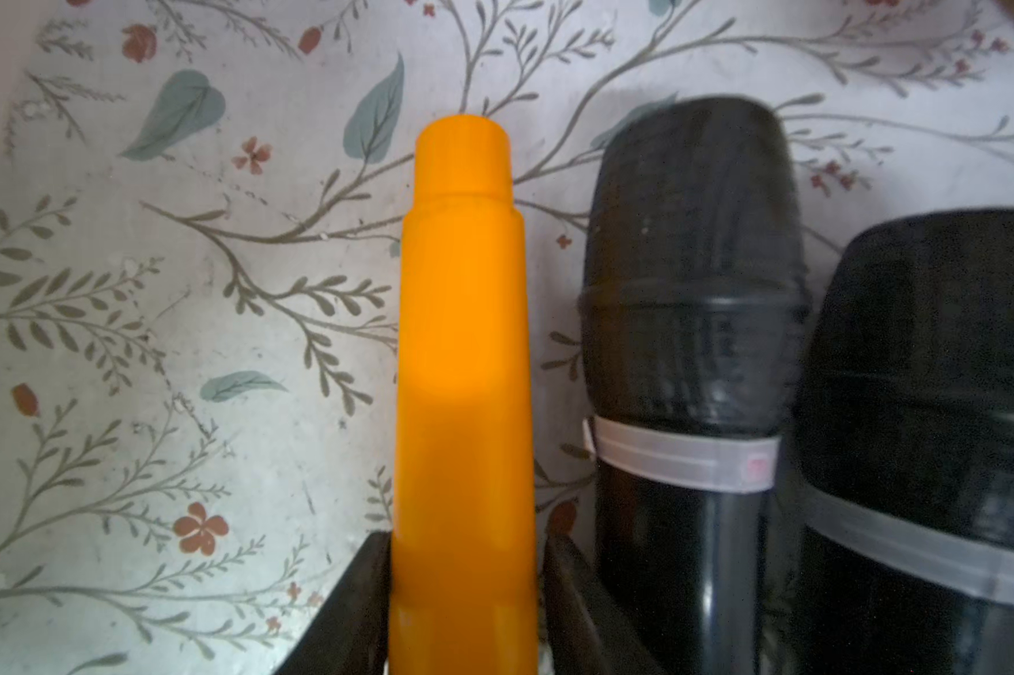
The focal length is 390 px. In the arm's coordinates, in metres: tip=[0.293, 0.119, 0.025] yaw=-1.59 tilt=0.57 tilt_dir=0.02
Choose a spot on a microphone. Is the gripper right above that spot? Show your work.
Microphone: at (693, 298)
Spot straight below the gripper: (470, 558)
Offset right in the picture: about 0.041 m
Offset up in the picture: about 0.055 m
Picture right, in the arm's axes = (cos(yaw), sin(yaw)) = (cos(-1.59), sin(-1.59)) = (-0.019, -1.000)
Picture up, in the arm's axes = (-sin(yaw), cos(yaw)) = (1.000, -0.019)
Move = offset right * picture right + offset up * picture up = 0.041 * (-0.019, -1.000) + 0.055 * (1.000, -0.019) = (0.054, -0.042) m
New position = tip + move = (0.293, 0.119) + (0.054, -0.042) = (0.347, 0.077) m
Distance to move = sqrt(0.054^2 + (-0.042)^2) = 0.068 m
Lined up (within 0.02 m)? 0.068 >= 0.02, so no
